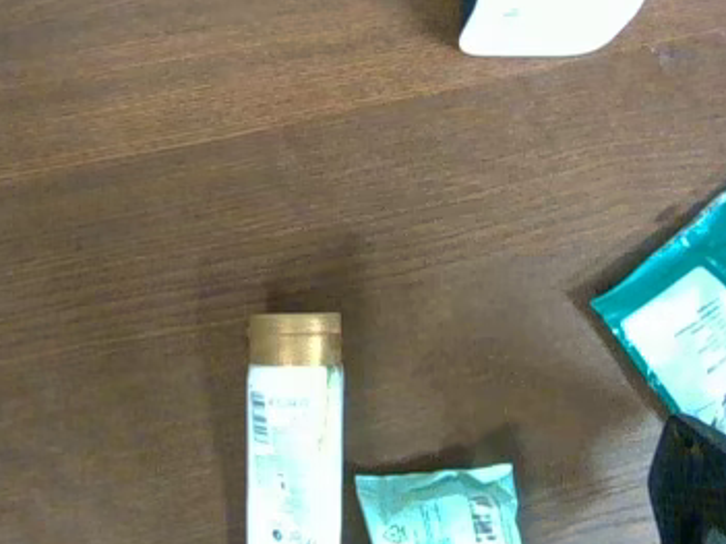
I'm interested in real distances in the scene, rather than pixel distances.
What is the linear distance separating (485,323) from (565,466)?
0.300 feet

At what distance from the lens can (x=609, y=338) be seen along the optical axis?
0.411 meters

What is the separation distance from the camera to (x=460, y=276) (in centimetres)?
39.6

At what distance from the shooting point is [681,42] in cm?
43.1

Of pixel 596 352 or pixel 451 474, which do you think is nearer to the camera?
pixel 451 474

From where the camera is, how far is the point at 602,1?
14.16 inches

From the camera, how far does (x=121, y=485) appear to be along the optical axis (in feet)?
1.165

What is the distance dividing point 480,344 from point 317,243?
10.9 centimetres

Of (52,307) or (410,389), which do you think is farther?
(410,389)

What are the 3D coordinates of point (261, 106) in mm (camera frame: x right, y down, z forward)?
(-59, -96, 381)

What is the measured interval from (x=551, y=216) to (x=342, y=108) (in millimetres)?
138

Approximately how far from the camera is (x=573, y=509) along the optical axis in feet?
1.311

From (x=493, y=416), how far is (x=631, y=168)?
17.0 cm

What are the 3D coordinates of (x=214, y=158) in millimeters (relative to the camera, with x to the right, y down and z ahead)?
(-86, -65, 375)

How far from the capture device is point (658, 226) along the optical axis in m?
0.420

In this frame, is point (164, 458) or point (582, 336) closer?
point (164, 458)

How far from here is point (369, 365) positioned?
384 millimetres

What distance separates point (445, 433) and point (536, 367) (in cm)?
6.5

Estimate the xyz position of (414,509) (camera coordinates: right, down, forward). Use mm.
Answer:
(25, 123, 360)

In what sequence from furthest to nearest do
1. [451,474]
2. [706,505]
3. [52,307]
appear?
[451,474]
[52,307]
[706,505]

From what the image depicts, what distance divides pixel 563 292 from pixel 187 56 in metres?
0.258

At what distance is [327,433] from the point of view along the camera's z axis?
333 millimetres

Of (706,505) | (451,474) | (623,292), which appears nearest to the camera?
(706,505)
